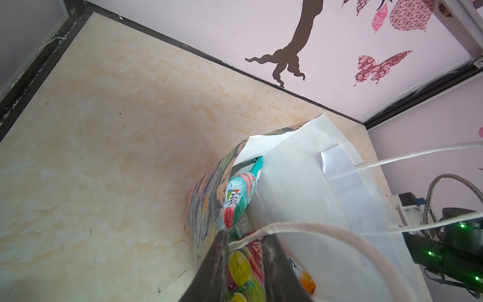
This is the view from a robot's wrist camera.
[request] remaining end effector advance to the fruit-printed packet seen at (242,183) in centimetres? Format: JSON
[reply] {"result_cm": 14.3}
